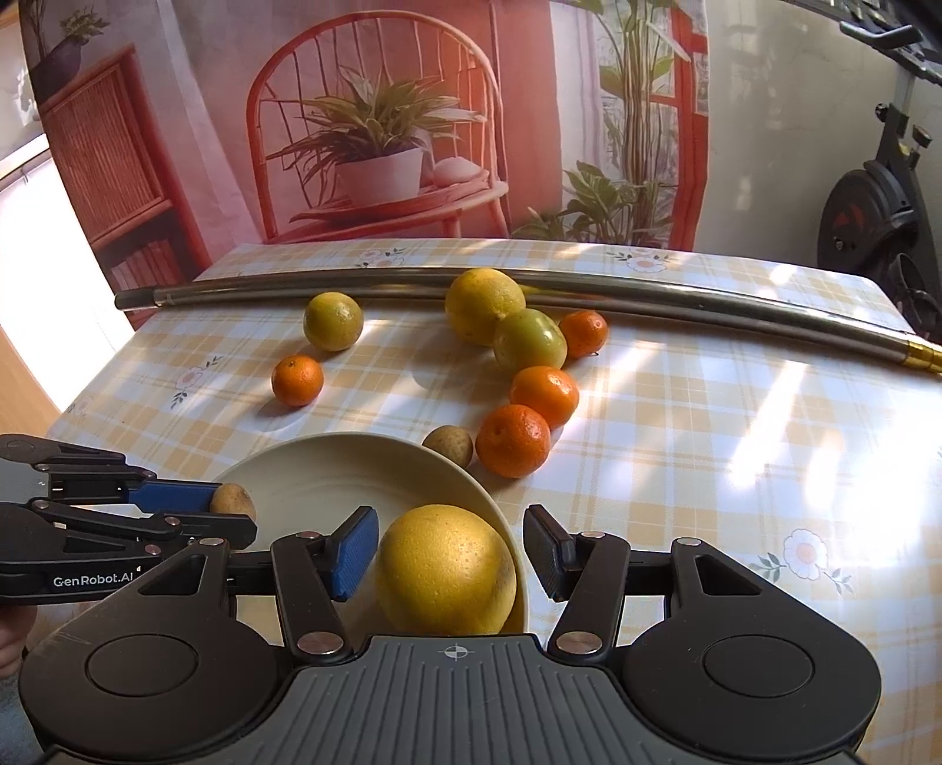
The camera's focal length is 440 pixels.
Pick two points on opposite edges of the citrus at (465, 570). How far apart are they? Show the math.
True span ≈ 5.1 cm
Edge pixels: (377, 570), (515, 570)
Apparent span = 515 - 377 = 138 px
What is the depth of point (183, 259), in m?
0.610
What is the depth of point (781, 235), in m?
1.027
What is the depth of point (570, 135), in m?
0.666
